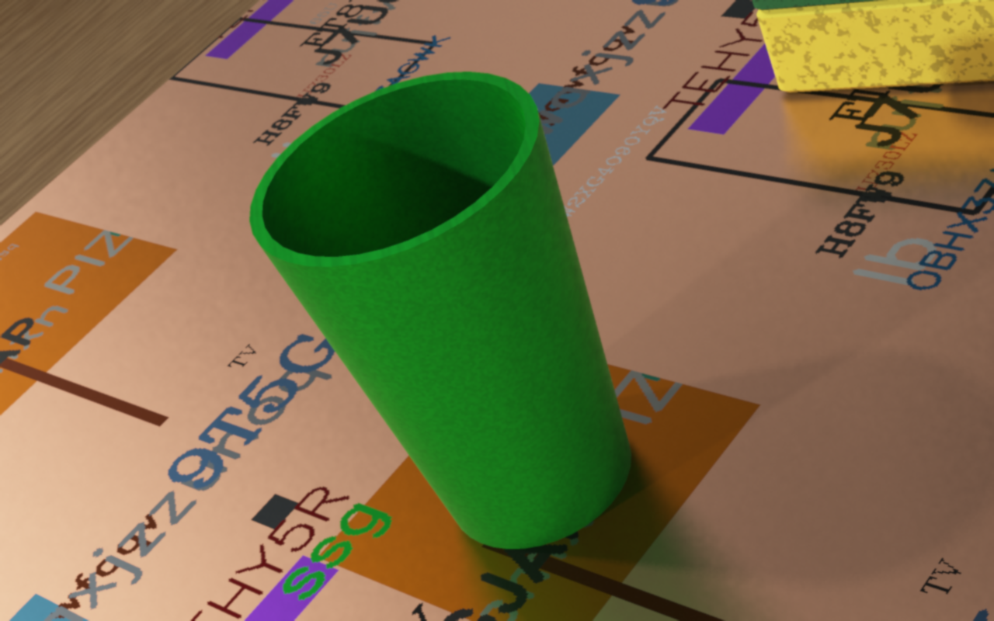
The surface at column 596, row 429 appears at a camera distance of 421 mm.
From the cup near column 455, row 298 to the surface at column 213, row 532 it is 134 mm.
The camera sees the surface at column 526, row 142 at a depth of 381 mm.
